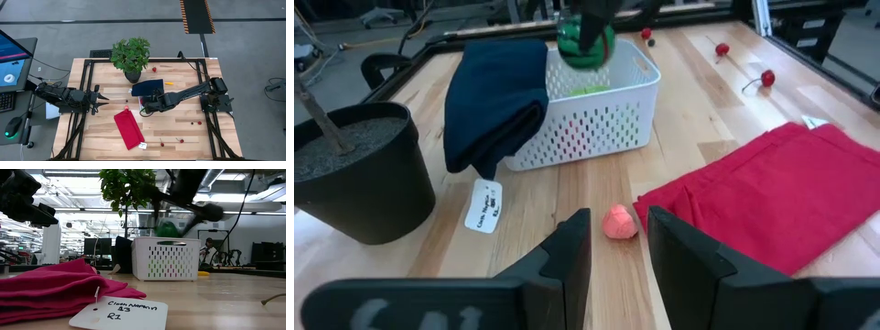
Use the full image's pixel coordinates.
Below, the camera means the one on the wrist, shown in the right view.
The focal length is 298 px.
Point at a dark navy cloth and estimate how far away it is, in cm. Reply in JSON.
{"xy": [497, 101], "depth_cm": 28.0}
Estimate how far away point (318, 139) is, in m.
0.280
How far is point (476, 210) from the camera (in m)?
0.290
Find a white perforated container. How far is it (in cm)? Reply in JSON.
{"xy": [587, 119], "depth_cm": 30.5}
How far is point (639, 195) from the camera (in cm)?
29.4
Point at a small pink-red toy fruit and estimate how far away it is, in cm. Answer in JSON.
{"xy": [618, 223], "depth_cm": 25.5}
